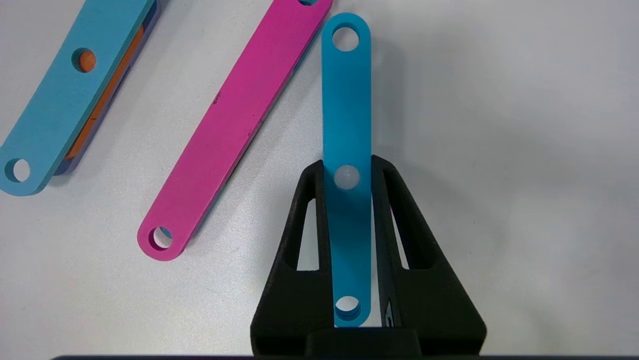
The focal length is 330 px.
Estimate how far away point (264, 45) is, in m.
0.125
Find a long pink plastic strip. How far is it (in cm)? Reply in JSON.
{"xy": [280, 40], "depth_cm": 12.5}
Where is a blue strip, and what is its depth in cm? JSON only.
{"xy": [52, 120], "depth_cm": 12.6}
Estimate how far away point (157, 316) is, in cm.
14.3
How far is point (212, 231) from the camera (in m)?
0.141
